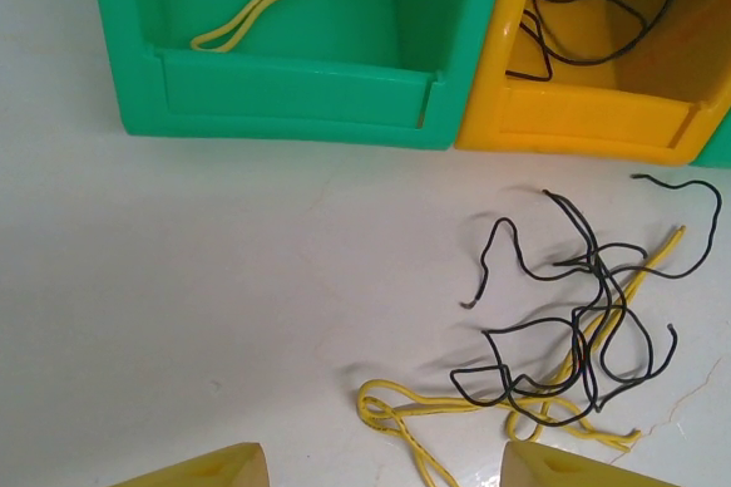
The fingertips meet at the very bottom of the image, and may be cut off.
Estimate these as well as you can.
jaw tip to the yellow plastic bin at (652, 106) distance: 19 cm
